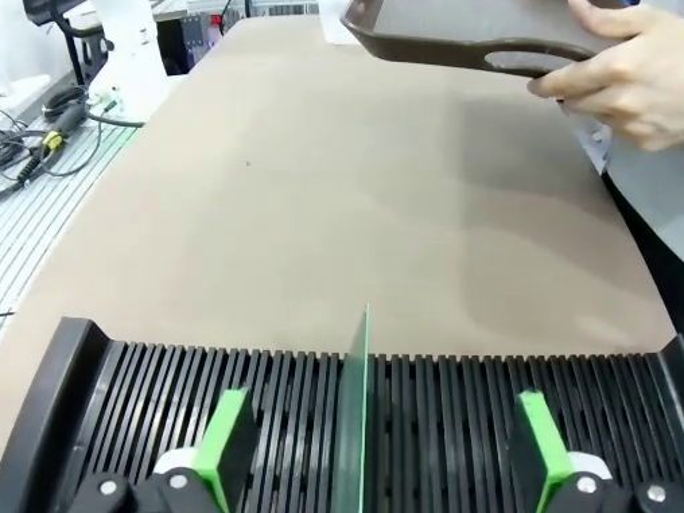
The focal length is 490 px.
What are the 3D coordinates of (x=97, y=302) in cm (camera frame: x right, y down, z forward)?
(-21.8, 3.9, 39.0)

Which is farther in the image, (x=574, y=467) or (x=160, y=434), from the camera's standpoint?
(x=160, y=434)

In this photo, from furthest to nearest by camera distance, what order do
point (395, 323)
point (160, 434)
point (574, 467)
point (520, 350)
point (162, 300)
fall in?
1. point (162, 300)
2. point (395, 323)
3. point (520, 350)
4. point (160, 434)
5. point (574, 467)

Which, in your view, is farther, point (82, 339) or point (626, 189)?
point (626, 189)

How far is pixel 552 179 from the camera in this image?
0.50 metres

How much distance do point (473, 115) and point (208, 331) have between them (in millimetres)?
448

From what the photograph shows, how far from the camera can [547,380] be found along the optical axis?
29.1 cm

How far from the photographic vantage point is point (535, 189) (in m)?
0.48

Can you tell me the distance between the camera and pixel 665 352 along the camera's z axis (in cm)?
29.0

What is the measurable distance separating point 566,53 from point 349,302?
247 millimetres

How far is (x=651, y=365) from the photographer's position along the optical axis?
0.955ft

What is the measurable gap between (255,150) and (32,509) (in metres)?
0.45

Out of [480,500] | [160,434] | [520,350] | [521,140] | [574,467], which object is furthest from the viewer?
[521,140]

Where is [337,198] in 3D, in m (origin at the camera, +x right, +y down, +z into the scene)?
(-0.005, -0.058, 0.481)

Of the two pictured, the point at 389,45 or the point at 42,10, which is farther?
the point at 42,10

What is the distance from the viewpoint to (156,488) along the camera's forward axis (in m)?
0.09

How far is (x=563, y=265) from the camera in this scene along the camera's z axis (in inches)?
15.70

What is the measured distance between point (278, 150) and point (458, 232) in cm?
24.3

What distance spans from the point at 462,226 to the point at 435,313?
0.369ft

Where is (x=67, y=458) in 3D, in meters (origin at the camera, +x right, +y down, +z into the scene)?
(-0.180, 0.128, 0.258)

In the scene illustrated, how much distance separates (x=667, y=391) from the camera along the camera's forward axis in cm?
27.2

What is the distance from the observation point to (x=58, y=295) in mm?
398

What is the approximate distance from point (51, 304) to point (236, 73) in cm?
50.9
